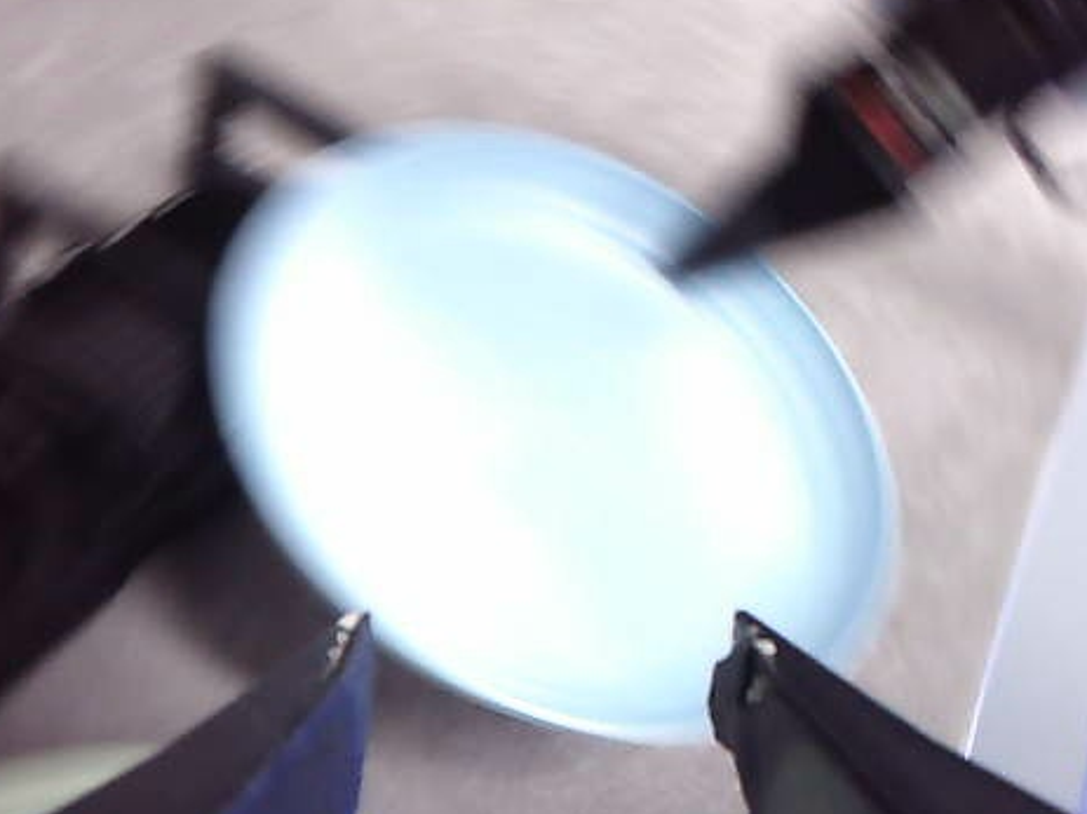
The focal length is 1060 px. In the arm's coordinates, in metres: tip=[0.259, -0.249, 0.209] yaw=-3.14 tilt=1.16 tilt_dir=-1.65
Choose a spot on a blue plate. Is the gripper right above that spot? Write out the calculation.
Blue plate: at (543, 423)
Going straight down, the gripper lands: below the picture
Gap right in the picture ≈ 0.022 m
Gap up in the picture ≈ 0.180 m
Picture right, in the arm's axes = (cos(yaw), sin(yaw)) = (cos(-3.14), sin(-3.14)) = (-1.000, -0.002)
Picture up, in the arm's axes = (-sin(yaw), cos(yaw)) = (0.002, -1.000)
Move = gap right * picture right + gap up * picture up = 0.022 * (-1.000, -0.002) + 0.180 * (0.002, -1.000) = (-0.022, -0.180) m
Target = tip + move = (0.259, -0.249) + (-0.022, -0.180) = (0.237, -0.429) m
Length of the move = sqrt((-0.022)^2 + (-0.180)^2) = 0.181 m
Lined up (within 0.02 m)? 0.181 >= 0.02, so no
